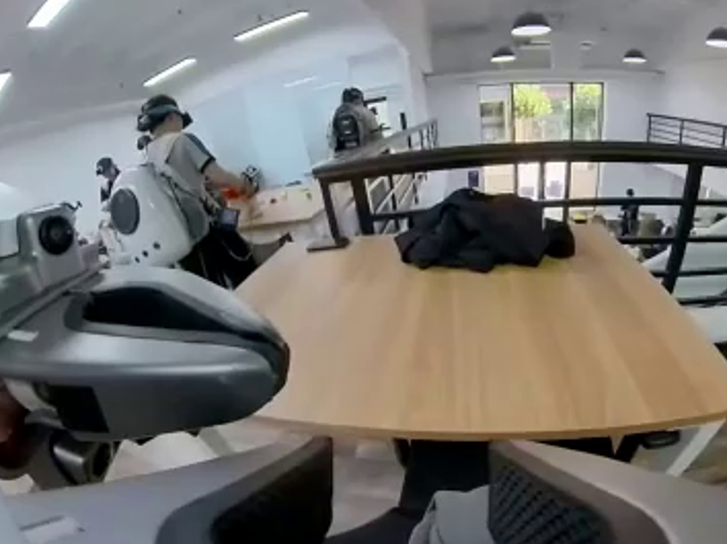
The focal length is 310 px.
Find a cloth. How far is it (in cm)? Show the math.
Location: (477, 230)
Edge pixels: (412, 226), (572, 237)
Size in pixels = sqrt((572 - 412)**2 + (237 - 226)**2) = 160 px
True size ~ 47.6 cm
Depth = focal length * true size / size in pixels = 310 * 47.6 / 160 = 92.2 cm
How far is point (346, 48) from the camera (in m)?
4.490
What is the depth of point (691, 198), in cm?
105.3
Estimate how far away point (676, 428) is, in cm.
37.6
